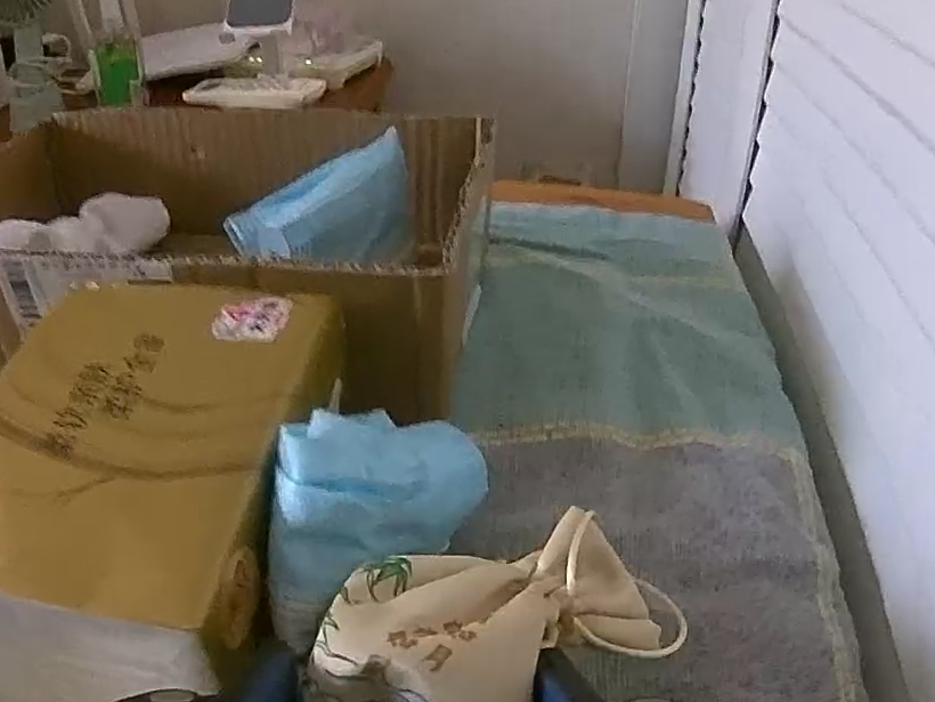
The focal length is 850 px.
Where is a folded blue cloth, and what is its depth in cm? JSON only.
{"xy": [375, 495], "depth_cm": 19.1}
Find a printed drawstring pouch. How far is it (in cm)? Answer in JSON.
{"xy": [444, 644], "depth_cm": 12.7}
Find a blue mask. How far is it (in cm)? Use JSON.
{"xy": [330, 210], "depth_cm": 30.9}
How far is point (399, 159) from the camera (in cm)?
33.3
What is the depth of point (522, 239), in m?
0.399
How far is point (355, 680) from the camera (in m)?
0.131
